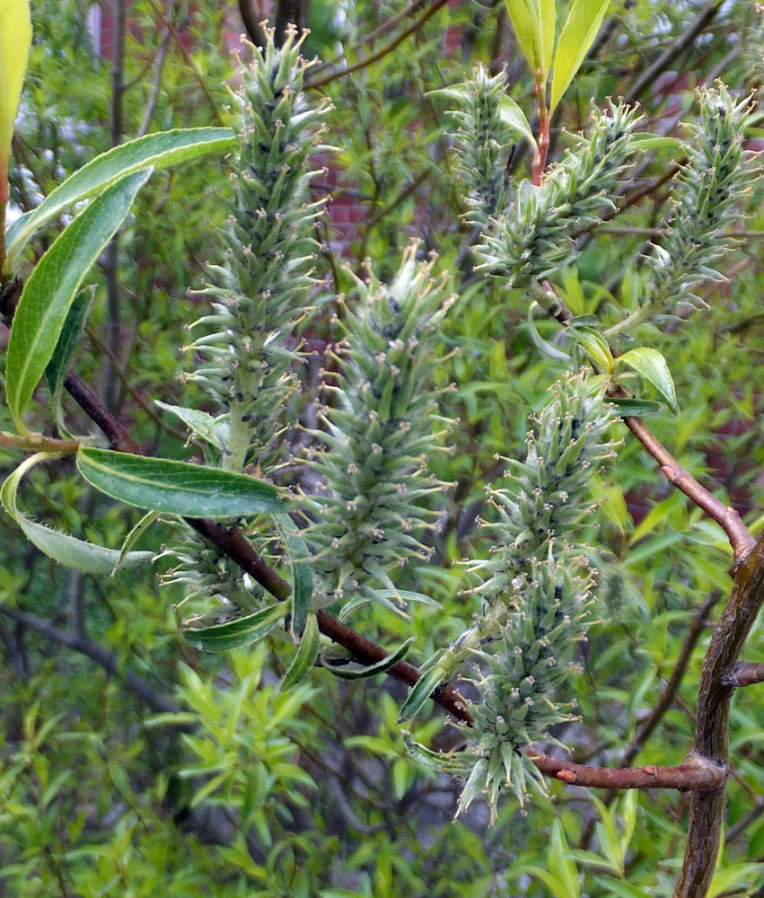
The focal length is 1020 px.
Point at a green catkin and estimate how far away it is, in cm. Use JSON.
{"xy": [379, 438], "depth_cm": 13.6}
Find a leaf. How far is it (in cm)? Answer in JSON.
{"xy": [117, 171], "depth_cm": 15.5}
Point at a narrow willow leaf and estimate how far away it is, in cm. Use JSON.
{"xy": [61, 289], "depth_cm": 14.4}
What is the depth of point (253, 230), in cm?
14.2
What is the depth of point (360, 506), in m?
0.14
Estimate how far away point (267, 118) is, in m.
0.14
